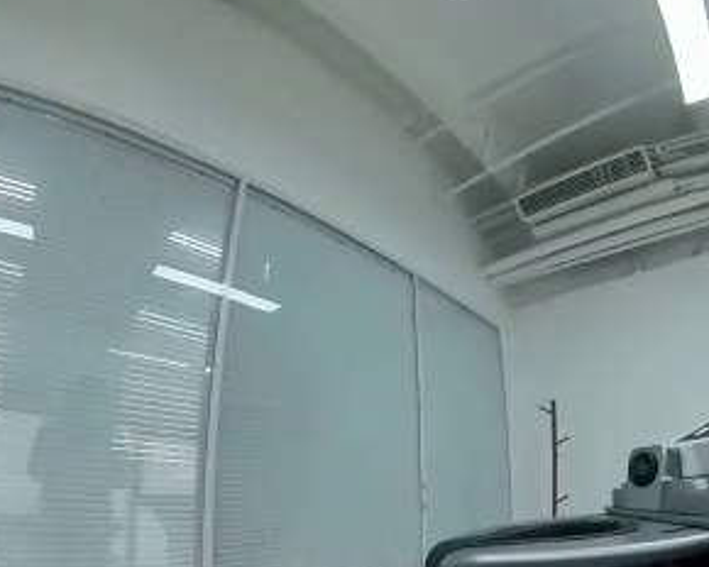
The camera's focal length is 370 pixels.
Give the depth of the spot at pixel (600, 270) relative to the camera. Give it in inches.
102.6 in

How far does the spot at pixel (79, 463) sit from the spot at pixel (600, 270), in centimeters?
325.2 cm

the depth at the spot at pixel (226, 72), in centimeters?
174.3 cm

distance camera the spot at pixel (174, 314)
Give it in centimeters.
114.0 cm

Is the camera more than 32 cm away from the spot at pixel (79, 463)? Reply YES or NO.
YES

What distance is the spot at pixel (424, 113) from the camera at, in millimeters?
2564 mm

